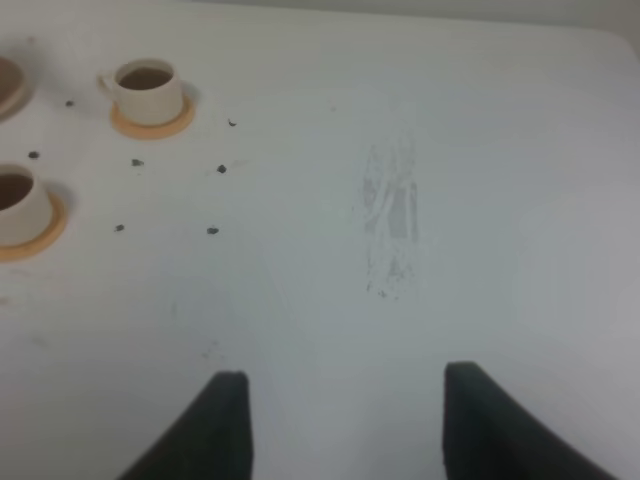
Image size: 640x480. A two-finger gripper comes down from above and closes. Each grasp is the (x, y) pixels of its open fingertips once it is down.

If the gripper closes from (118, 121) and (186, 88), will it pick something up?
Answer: Yes

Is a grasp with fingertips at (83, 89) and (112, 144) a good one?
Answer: No

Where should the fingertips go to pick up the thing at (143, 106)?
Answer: [[114, 123], [187, 84]]

